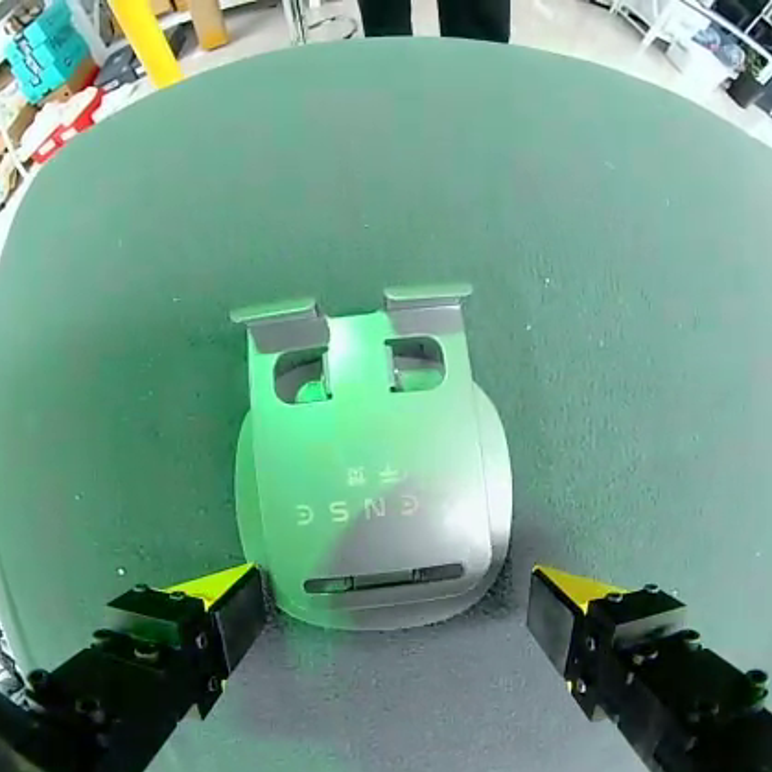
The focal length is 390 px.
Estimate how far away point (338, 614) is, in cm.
10.9
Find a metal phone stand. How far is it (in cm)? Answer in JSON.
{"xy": [371, 489], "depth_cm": 9.5}
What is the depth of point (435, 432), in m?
0.10
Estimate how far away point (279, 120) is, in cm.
12.2
